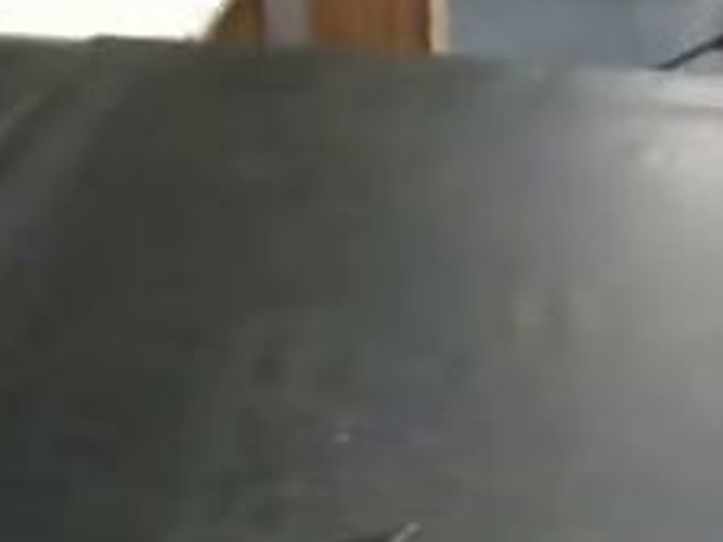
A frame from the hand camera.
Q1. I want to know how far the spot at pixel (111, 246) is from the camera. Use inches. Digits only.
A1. 17.0

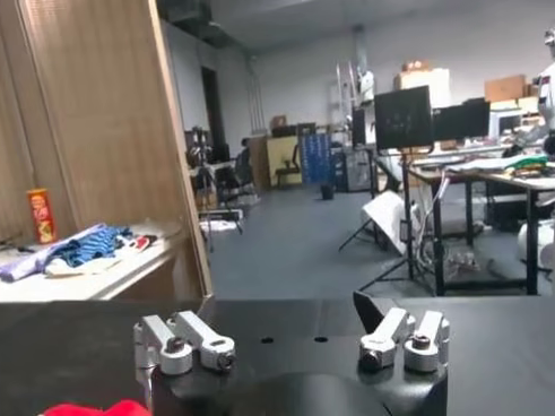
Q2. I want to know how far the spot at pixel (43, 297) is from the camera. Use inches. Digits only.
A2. 31.4

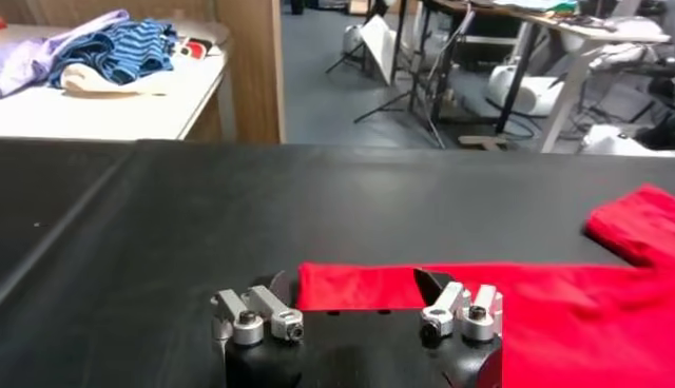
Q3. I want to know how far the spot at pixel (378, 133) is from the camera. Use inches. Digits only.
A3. 87.7

